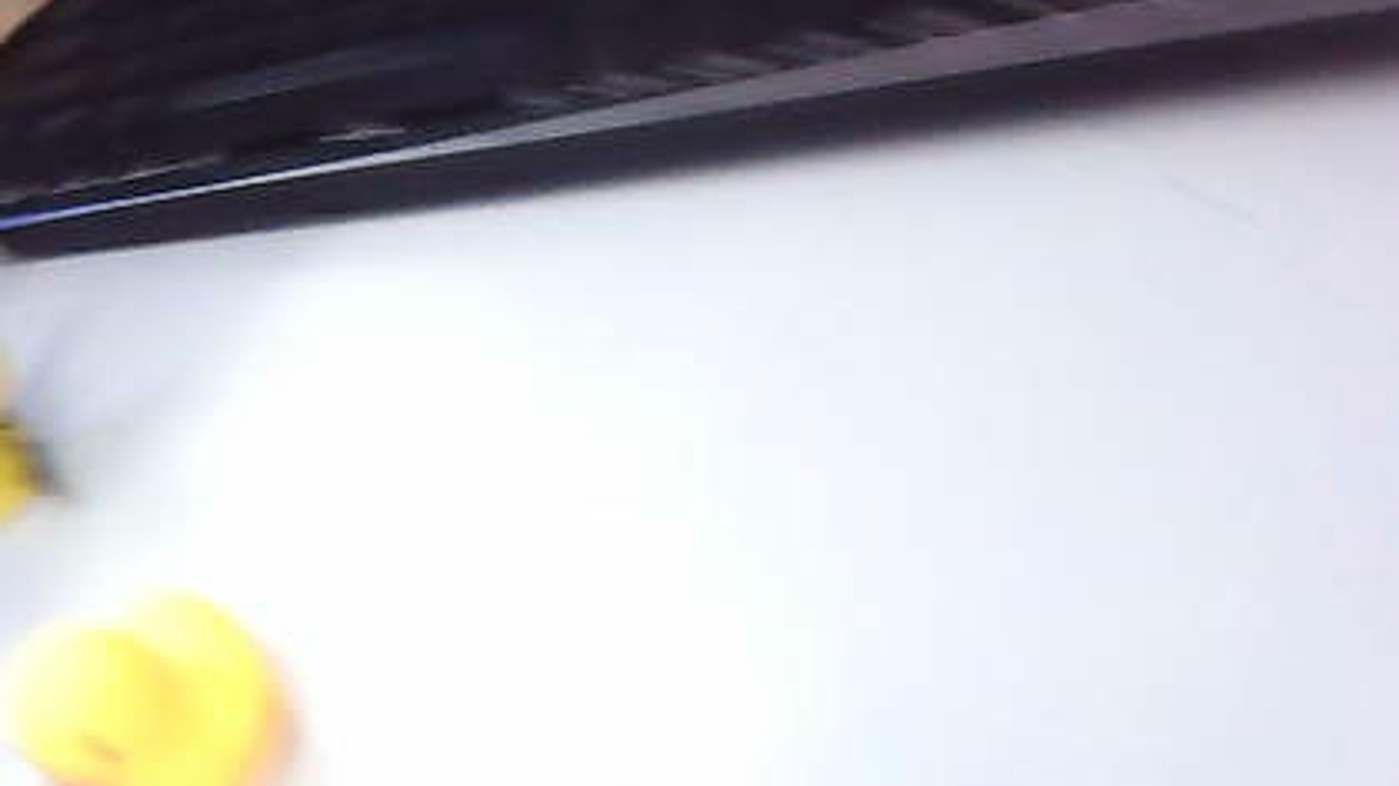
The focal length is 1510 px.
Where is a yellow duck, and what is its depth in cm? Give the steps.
Pixel: (151, 721)
Edge pixels: (27, 759), (277, 688)
Span in pixels = sqrt((277 - 27)^2 + (759 - 688)^2) = 260 px
True span: about 4.7 cm
Depth = focal length * true span / span in pixels = 1510 * 4.7 / 260 = 27.3 cm
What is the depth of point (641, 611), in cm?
28.2
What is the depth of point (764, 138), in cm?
35.3
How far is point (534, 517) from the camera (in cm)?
30.8
